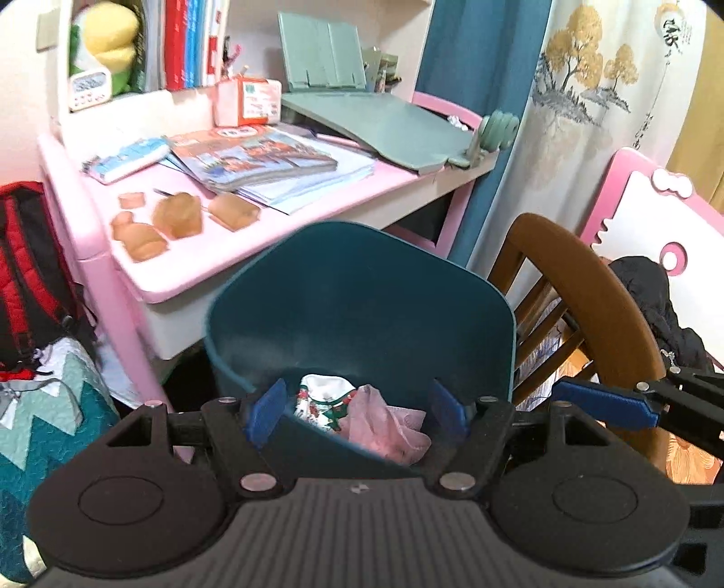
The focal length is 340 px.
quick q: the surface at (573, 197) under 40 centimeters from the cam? No
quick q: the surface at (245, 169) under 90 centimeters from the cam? Yes
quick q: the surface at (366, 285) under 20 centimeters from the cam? No
